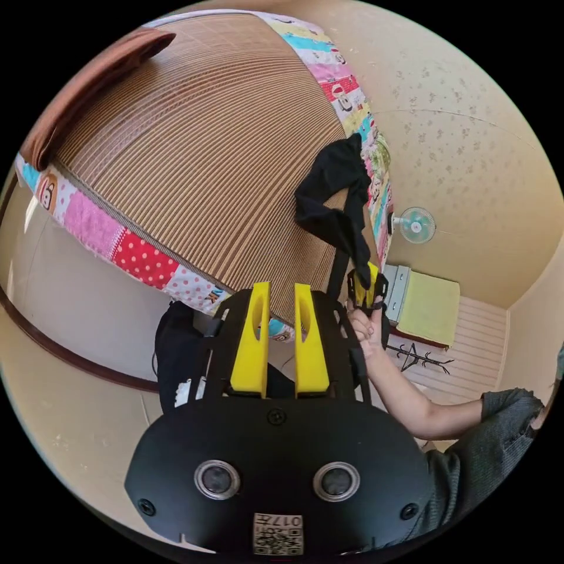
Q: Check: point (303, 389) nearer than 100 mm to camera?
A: yes
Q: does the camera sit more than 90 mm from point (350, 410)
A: no
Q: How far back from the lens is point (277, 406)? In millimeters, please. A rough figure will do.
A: about 48 mm
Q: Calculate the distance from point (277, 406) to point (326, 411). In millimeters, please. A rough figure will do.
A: about 17 mm
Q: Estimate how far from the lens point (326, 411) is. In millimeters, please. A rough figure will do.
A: about 47 mm
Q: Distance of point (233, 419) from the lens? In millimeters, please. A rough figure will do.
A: about 44 mm
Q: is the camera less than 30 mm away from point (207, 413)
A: no
